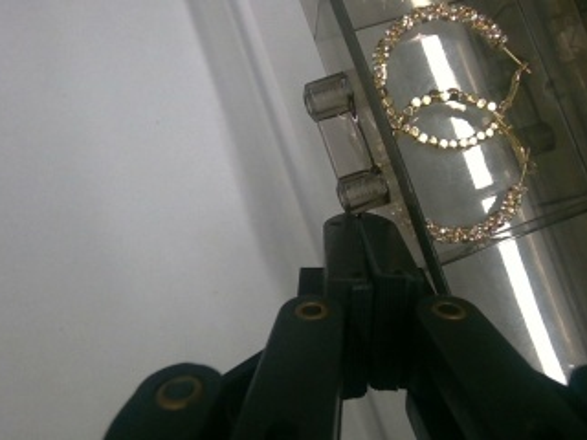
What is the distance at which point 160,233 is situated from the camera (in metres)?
0.14

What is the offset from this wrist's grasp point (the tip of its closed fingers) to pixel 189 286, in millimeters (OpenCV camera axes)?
(-49, 16, 25)

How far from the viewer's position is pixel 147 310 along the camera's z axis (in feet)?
0.44

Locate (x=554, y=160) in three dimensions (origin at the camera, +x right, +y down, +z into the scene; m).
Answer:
(0.091, -0.021, 0.133)

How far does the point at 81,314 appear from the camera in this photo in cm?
13.2

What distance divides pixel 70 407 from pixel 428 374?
0.12 metres

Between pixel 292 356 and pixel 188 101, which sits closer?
pixel 292 356

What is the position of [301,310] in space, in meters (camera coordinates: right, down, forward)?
(0.002, 0.016, 0.068)

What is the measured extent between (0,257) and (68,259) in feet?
0.07

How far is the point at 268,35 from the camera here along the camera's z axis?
15.2 centimetres

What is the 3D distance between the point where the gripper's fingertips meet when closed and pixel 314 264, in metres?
0.03

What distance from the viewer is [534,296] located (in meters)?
0.15

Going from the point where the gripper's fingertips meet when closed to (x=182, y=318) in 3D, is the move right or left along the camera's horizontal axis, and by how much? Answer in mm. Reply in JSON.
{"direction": "left", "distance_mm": 51}

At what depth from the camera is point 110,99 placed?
143 millimetres

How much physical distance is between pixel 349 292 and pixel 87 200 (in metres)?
0.10

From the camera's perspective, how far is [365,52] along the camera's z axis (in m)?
0.15

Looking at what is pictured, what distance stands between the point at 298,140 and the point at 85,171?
74mm

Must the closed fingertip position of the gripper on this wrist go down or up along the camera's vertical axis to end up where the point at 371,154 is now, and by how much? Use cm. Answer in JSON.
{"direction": "up", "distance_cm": 2.0}

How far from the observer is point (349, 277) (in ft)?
0.24

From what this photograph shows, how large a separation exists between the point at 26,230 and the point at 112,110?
0.05 meters

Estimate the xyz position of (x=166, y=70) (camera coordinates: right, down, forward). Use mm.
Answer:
(-46, -54, 146)

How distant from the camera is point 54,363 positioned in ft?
0.42

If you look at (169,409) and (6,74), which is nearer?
(169,409)

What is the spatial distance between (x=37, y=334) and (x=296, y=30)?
0.457 feet

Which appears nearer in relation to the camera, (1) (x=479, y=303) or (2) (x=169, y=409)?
(2) (x=169, y=409)
